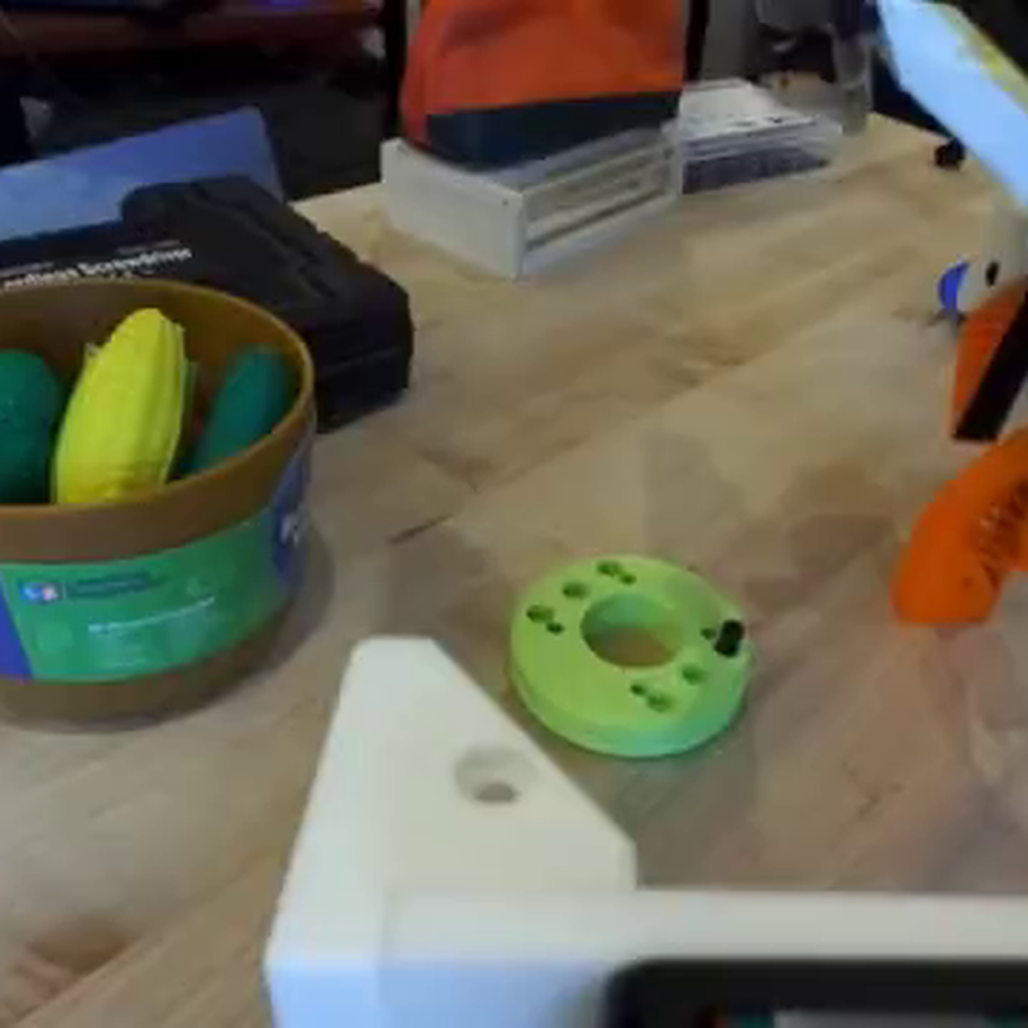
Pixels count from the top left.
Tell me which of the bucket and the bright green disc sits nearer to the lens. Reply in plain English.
Weighing the bucket against the bright green disc for camera distance, the nearer is the bucket.
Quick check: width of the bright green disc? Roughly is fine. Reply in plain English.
A grasp on the bright green disc requires a jaw opening of about 9 cm.
